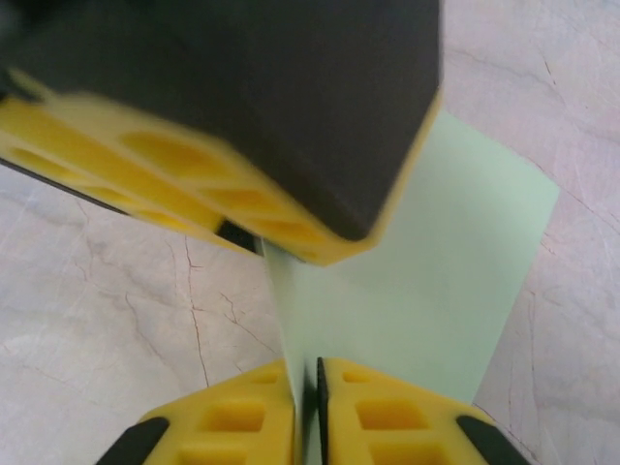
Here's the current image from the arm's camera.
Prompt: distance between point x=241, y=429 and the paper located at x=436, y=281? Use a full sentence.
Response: A straight line from point x=241, y=429 to the paper located at x=436, y=281 would be 0.099 meters long.

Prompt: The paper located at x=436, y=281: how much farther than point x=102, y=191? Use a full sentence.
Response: In this image, the paper located at x=436, y=281 is behind point x=102, y=191 by roughly 0.074 meters.

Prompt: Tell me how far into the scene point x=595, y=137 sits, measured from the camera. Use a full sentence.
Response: From where the picture was taken, point x=595, y=137 is about 0.198 meters away.

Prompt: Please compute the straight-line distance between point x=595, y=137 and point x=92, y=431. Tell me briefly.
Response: Going straight from point x=595, y=137 to point x=92, y=431 covers 0.254 meters.

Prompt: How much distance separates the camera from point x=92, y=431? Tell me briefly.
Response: Point x=92, y=431 is at a depth of 0.105 meters.

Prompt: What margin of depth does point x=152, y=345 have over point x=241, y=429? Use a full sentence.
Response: Along the optical axis, point x=152, y=345 lies beyond point x=241, y=429 by 0.047 meters.

